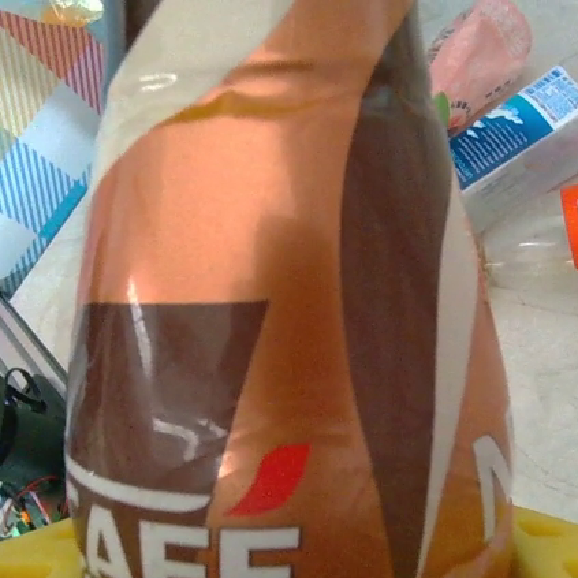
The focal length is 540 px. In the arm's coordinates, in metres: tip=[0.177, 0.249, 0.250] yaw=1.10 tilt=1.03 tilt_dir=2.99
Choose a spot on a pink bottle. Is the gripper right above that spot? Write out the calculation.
Pink bottle: at (484, 48)
Spot straight below the gripper: (308, 532)
Gap right in the picture ≈ 0.047 m
Gap up in the picture ≈ 0.322 m
Picture right, in the arm's axes = (cos(yaw), sin(yaw)) = (cos(1.10), sin(1.10)) = (0.454, 0.891)
Picture up, in the arm's axes = (-sin(yaw), cos(yaw)) = (-0.891, 0.454)
Move = gap right · picture right + gap up · picture up = 0.047 · (0.454, 0.891) + 0.322 · (-0.891, 0.454) = (-0.266, 0.188) m
Goal = tip + move = (0.177, 0.249) + (-0.266, 0.188) = (-0.089, 0.437) m
Distance to move = √((-0.266)² + 0.188²) = 0.326 m
Lined up (within 0.02 m)? 0.326 ≥ 0.02, so no
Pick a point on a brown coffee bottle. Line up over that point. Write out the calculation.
Brown coffee bottle: at (279, 314)
Spot straight below the gripper: (308, 532)
Gap right in the picture ≈ 0.019 m (measured in the arm's xy plane; from this camera angle, the point appears left of the landing spot)
Gap up in the picture ≈ 0.016 m
Picture right, in the arm's axes = (cos(yaw), sin(yaw)) = (cos(1.10), sin(1.10)) = (0.454, 0.891)
Picture up, in the arm's axes = (-sin(yaw), cos(yaw)) = (-0.891, 0.454)
Move = gap right · picture right + gap up · picture up = 0.019 · (0.454, 0.891) + 0.016 · (-0.891, 0.454) = (-0.006, 0.024) m
Goal = tip + move = (0.177, 0.249) + (-0.006, 0.024) = (0.171, 0.273) m
Distance to move = √((-0.006)² + 0.024²) = 0.025 m
Already lined up (within 0.02 m)? 0.025 ≥ 0.02, so no
